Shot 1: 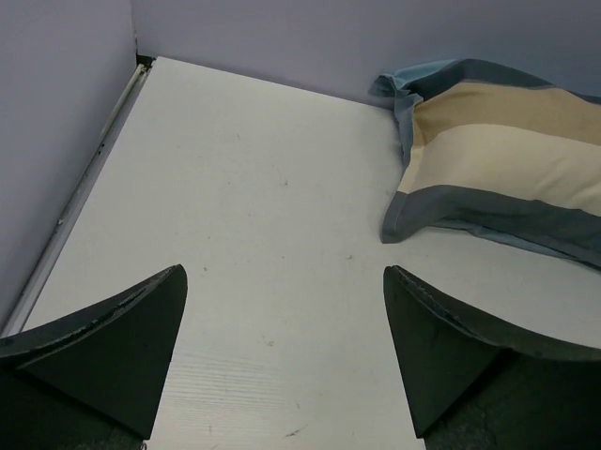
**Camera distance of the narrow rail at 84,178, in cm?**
55.3

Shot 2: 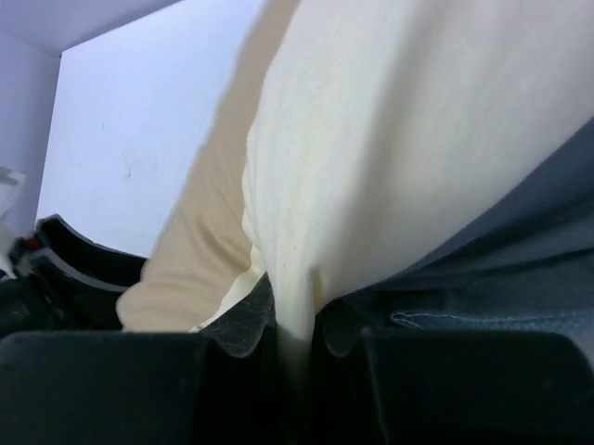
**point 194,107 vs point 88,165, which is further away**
point 88,165

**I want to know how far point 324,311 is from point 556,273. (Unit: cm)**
15.7

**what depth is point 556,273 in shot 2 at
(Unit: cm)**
18.5

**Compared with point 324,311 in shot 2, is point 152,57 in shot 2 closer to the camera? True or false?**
False

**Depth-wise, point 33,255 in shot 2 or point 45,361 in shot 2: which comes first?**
point 45,361 in shot 2

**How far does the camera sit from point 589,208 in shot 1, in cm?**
59.8

